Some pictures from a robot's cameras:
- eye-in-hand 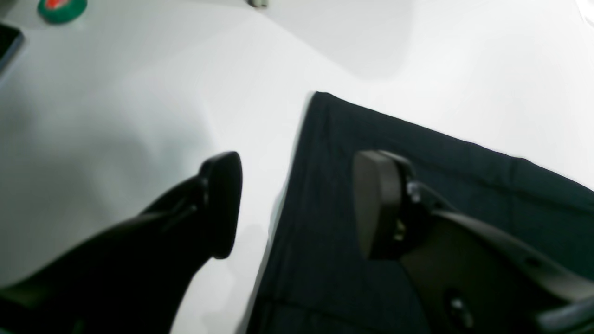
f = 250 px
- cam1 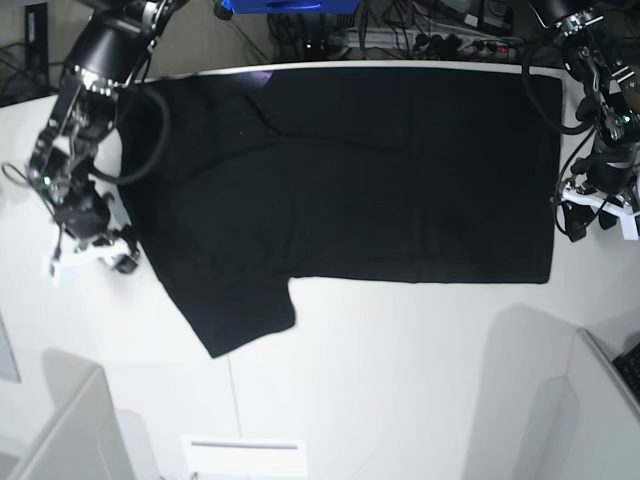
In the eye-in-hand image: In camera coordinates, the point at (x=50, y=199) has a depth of 8.6 in.
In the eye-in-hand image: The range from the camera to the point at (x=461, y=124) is 10.7 in.
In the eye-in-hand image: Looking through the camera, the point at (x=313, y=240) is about 8.8 in away.
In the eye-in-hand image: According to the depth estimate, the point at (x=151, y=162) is 9.4 in from the camera.
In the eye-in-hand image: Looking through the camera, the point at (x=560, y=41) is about 12.9 in away.
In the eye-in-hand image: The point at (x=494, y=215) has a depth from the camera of 9.4 in.
